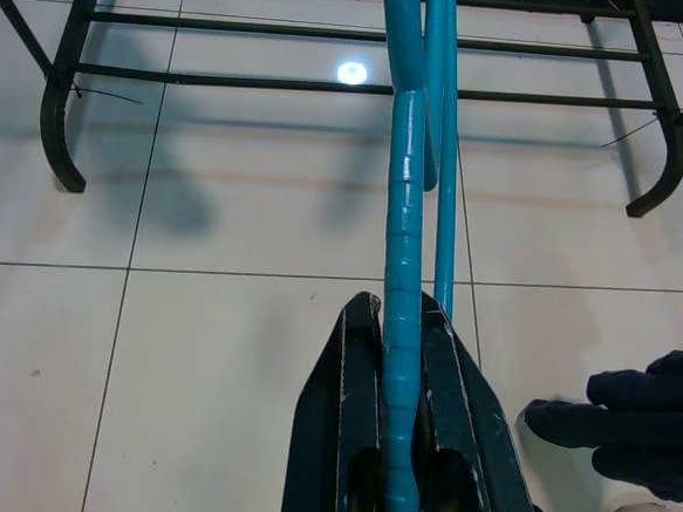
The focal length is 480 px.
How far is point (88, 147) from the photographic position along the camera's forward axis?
833 millimetres

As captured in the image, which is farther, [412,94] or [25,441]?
[25,441]

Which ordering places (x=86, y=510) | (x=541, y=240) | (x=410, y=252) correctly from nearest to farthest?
(x=410, y=252) → (x=86, y=510) → (x=541, y=240)

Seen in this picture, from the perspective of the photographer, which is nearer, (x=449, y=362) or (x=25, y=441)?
(x=449, y=362)

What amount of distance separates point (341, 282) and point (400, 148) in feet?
2.329

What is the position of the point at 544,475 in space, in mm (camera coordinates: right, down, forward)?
(304, 328, 707)

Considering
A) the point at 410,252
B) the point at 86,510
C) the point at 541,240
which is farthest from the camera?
the point at 541,240

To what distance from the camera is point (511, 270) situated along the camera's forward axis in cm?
82.0

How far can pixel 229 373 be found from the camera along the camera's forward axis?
719mm

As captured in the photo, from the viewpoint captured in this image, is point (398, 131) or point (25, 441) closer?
point (398, 131)

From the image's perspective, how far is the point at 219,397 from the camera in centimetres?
70.6

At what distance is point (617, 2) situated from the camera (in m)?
1.012

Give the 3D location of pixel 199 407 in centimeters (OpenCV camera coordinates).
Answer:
(-20.7, 22.1, 69.9)

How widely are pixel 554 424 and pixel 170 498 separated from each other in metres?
0.529

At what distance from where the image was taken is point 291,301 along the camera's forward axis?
76.5 centimetres

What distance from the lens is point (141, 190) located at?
31.95 inches

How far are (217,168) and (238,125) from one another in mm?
96

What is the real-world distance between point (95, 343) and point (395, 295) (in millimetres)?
756

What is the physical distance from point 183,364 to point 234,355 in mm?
77

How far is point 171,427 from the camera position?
0.687 meters

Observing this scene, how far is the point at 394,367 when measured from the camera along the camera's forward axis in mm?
73

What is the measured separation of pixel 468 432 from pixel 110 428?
2.418ft

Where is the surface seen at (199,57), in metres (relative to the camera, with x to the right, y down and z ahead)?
(-0.276, -0.387, 0.918)
